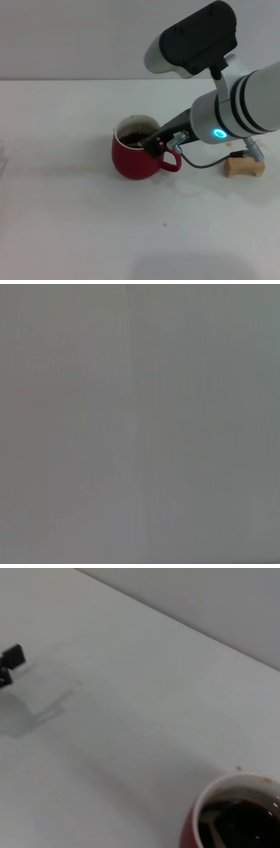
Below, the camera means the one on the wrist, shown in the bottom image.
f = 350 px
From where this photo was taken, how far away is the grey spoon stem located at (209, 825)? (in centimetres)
27.2 cm

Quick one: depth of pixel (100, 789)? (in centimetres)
33.9 cm

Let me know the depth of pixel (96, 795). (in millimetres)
335 mm

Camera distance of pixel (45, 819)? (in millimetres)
322 mm

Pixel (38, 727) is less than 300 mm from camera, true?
No

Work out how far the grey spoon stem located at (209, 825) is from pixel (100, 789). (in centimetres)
11.4 cm

